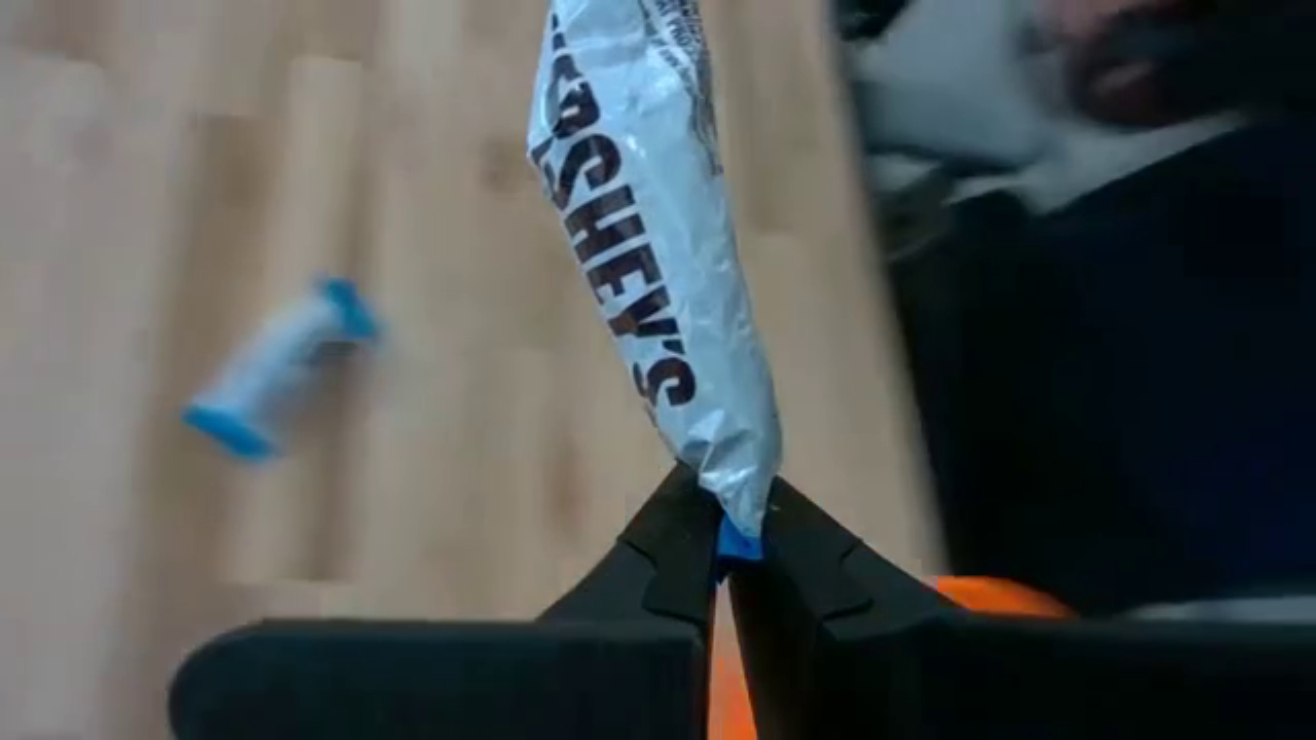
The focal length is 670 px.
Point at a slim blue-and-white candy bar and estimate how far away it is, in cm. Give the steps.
Position in the image: (239, 408)
Opposite edges: (220, 441), (358, 294)
Span in the image = √((358 - 220)² + (441 - 294)²) = 202 px
True span ≈ 8.5 cm
Depth = focal length × true span / span in the image = 670 × 8.5 / 202 = 28.2 cm
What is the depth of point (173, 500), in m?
0.27
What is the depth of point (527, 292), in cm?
35.7
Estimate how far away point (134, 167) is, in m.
0.31
